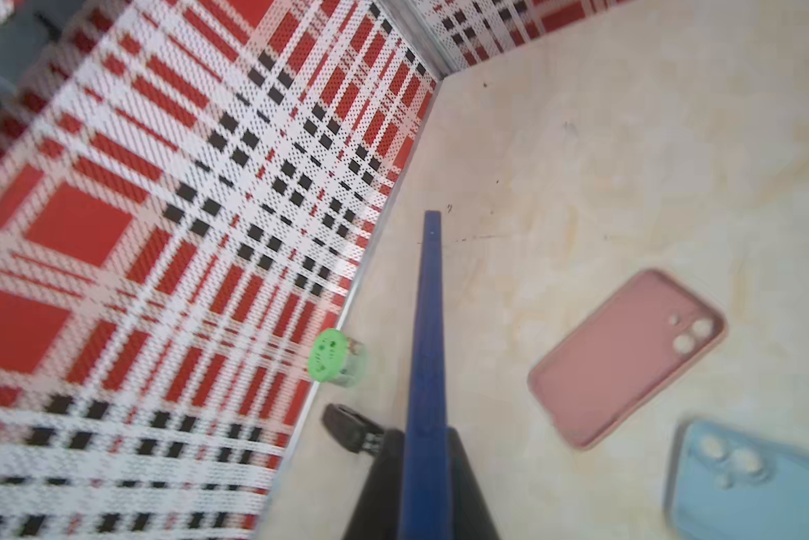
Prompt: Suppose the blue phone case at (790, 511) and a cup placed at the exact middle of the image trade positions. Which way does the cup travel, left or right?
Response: right

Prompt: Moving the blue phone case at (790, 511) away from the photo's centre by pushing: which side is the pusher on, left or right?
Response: left

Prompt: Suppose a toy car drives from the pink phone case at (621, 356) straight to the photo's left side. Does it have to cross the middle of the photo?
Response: yes

